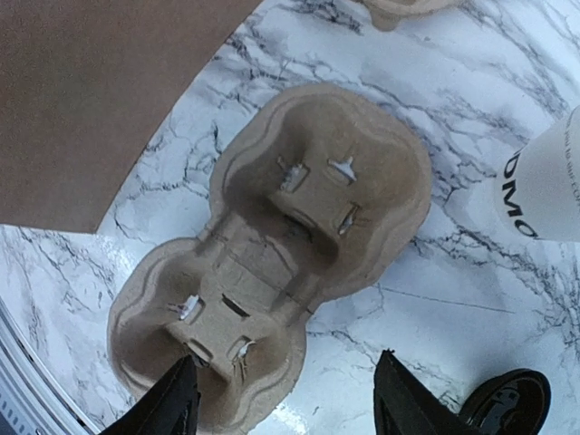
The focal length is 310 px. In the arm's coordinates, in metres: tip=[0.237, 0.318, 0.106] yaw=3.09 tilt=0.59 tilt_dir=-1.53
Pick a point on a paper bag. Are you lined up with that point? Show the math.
Paper bag: at (91, 91)
Spot straight below the gripper: (292, 333)
Gap right in the picture: about -0.105 m
Gap up in the picture: about 0.124 m
Picture right, in the arm's axes = (cos(yaw), sin(yaw)) = (cos(3.09), sin(3.09)) = (-0.999, 0.052)
Picture up, in the arm's axes = (-sin(yaw), cos(yaw)) = (-0.052, -0.999)
Move = gap right * picture right + gap up * picture up = -0.105 * (-0.999, 0.052) + 0.124 * (-0.052, -0.999) = (0.098, -0.129) m
Goal = tip + move = (0.237, 0.318) + (0.098, -0.129) = (0.335, 0.189) m
Distance to move = sqrt(0.098^2 + (-0.129)^2) = 0.162 m
Lined up (within 0.02 m)? 0.162 >= 0.02, so no
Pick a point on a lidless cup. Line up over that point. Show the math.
Lidless cup: at (553, 180)
Spot straight below the gripper: (292, 333)
Gap right in the picture: about 0.140 m
Gap up in the picture: about 0.069 m
Picture right, in the arm's axes = (cos(yaw), sin(yaw)) = (cos(3.09), sin(3.09)) = (-0.999, 0.052)
Picture up, in the arm's axes = (-sin(yaw), cos(yaw)) = (-0.052, -0.999)
Move = gap right * picture right + gap up * picture up = 0.140 * (-0.999, 0.052) + 0.069 * (-0.052, -0.999) = (-0.143, -0.062) m
Goal = tip + move = (0.237, 0.318) + (-0.143, -0.062) = (0.094, 0.256) m
Distance to move = sqrt((-0.143)^2 + (-0.062)^2) = 0.156 m
Already lined up (within 0.02 m)? 0.156 >= 0.02, so no
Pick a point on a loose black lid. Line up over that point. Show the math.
Loose black lid: at (507, 403)
Spot straight below the gripper: (292, 333)
Gap right in the picture: about 0.164 m
Gap up in the picture: about -0.086 m
Picture right, in the arm's axes = (cos(yaw), sin(yaw)) = (cos(3.09), sin(3.09)) = (-0.999, 0.052)
Picture up, in the arm's axes = (-sin(yaw), cos(yaw)) = (-0.052, -0.999)
Move = gap right * picture right + gap up * picture up = 0.164 * (-0.999, 0.052) + (-0.086) * (-0.052, -0.999) = (-0.159, 0.094) m
Goal = tip + move = (0.237, 0.318) + (-0.159, 0.094) = (0.078, 0.412) m
Distance to move = sqrt((-0.159)^2 + 0.094^2) = 0.185 m
Already lined up (within 0.02 m)? 0.185 >= 0.02, so no
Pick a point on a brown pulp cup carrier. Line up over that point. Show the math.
Brown pulp cup carrier: at (299, 227)
Spot straight below the gripper: (292, 333)
Gap right in the picture: about 0.004 m
Gap up in the picture: about 0.056 m
Picture right, in the arm's axes = (cos(yaw), sin(yaw)) = (cos(3.09), sin(3.09)) = (-0.999, 0.052)
Picture up, in the arm's axes = (-sin(yaw), cos(yaw)) = (-0.052, -0.999)
Move = gap right * picture right + gap up * picture up = 0.004 * (-0.999, 0.052) + 0.056 * (-0.052, -0.999) = (-0.007, -0.056) m
Goal = tip + move = (0.237, 0.318) + (-0.007, -0.056) = (0.230, 0.262) m
Distance to move = sqrt((-0.007)^2 + (-0.056)^2) = 0.056 m
Already lined up (within 0.02 m)? 0.056 >= 0.02, so no
